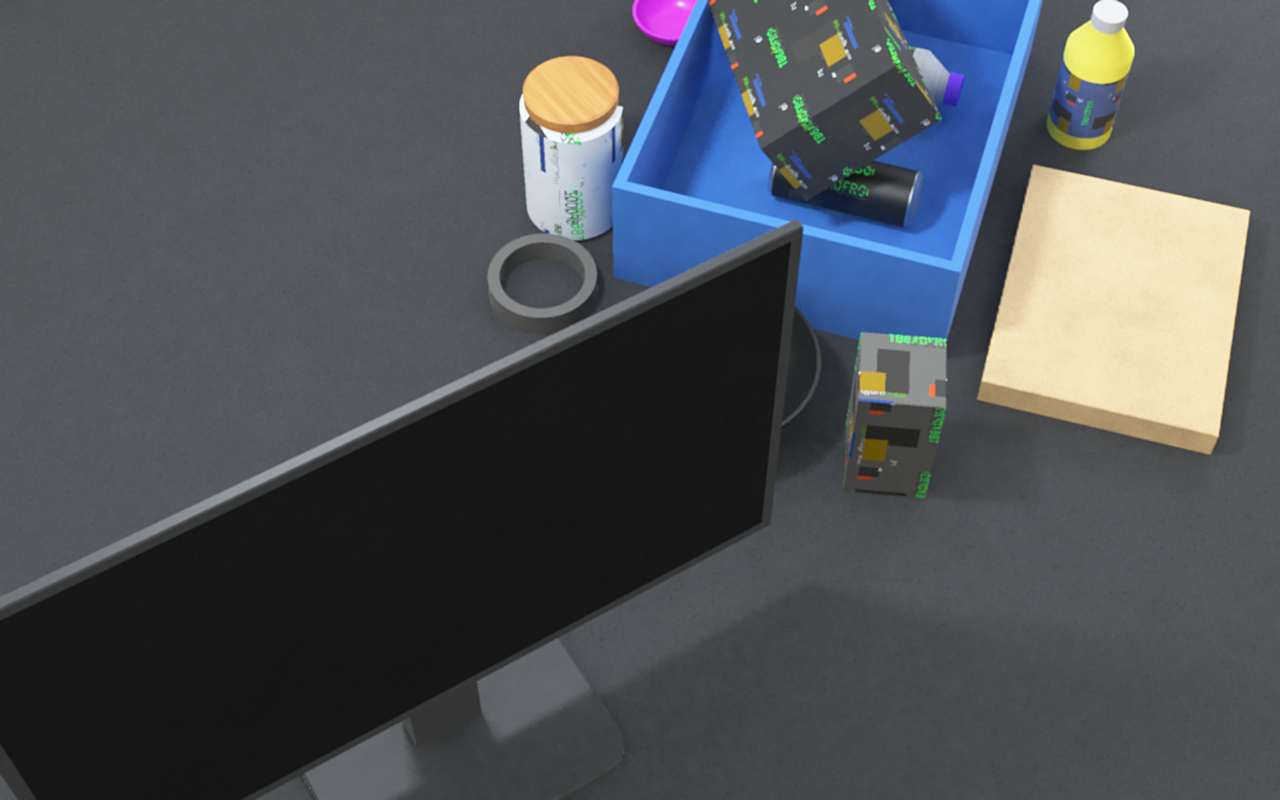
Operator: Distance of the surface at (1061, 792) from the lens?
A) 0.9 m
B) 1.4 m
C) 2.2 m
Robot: B
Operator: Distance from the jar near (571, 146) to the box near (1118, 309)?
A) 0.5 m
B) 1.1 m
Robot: A
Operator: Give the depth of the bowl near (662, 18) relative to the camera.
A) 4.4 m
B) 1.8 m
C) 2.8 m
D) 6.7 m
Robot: B
